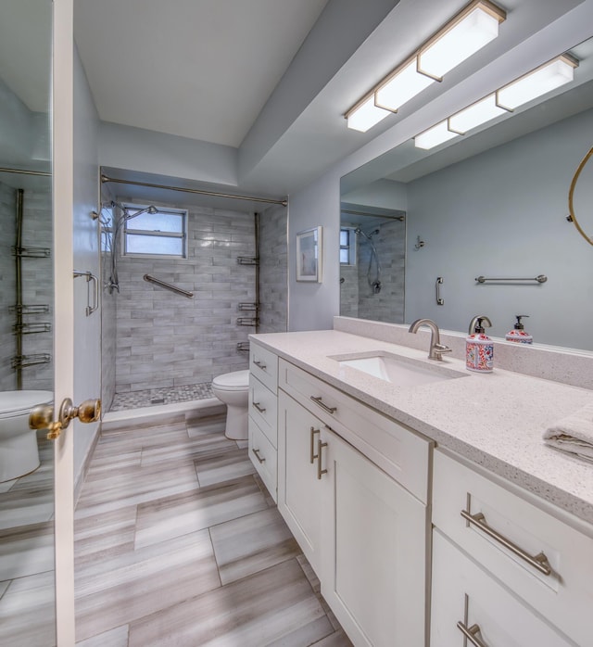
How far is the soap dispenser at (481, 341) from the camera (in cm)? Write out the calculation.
Edges: (479, 316), (479, 372)
True size ≈ 20.0 cm
Apparent size = 372 - 316 = 56 px
Focal length ≈ 320 px
Depth = focal length * true size / apparent size = 320 * 20.0 / 56 = 114.3 cm
